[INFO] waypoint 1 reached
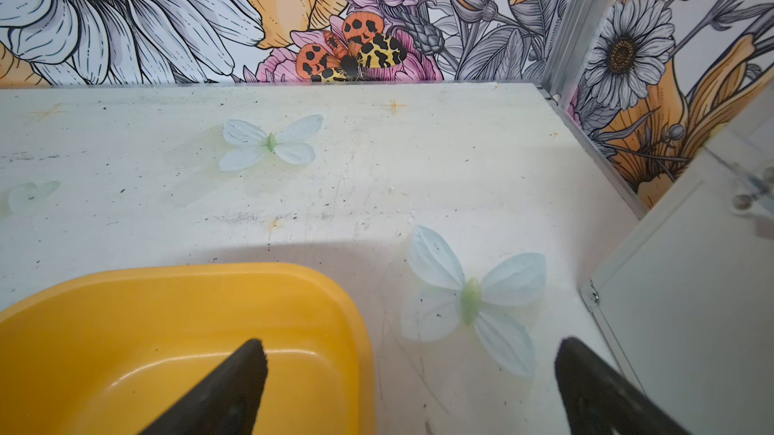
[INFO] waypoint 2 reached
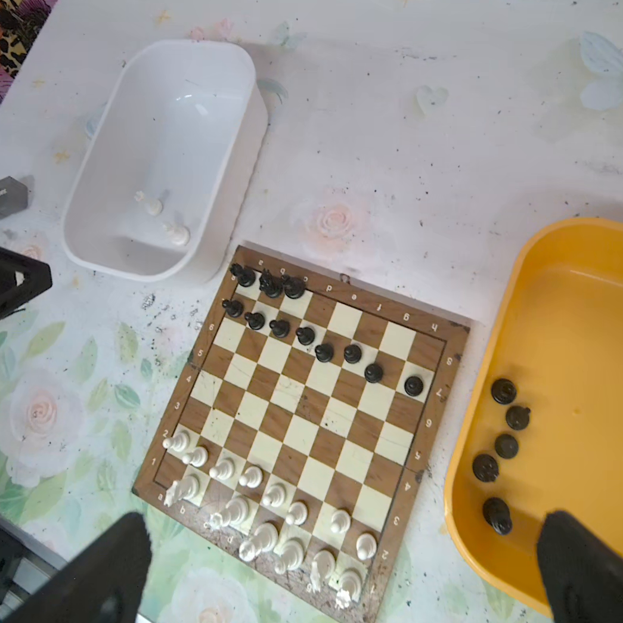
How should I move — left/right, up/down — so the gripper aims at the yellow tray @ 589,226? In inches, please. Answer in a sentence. Centering the claw on the yellow tray @ 589,226 means moving it 7.2 inches right and 0.1 inches up.
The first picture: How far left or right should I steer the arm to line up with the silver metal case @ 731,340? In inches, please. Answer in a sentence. The left-right offset of the silver metal case @ 731,340 with respect to the end effector is 5.2 inches right.
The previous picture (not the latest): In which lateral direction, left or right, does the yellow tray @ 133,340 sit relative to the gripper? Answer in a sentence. Aligning the TCP with the yellow tray @ 133,340 requires a shift to the left.
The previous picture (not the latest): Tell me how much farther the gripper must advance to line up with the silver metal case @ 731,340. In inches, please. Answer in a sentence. The approach depth from the fingertips to the silver metal case @ 731,340 is about 0.7 inches.
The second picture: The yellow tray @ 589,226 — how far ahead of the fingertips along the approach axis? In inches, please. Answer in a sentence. Along where the gripper points, the separation between its tips and the yellow tray @ 589,226 is 8.7 inches.
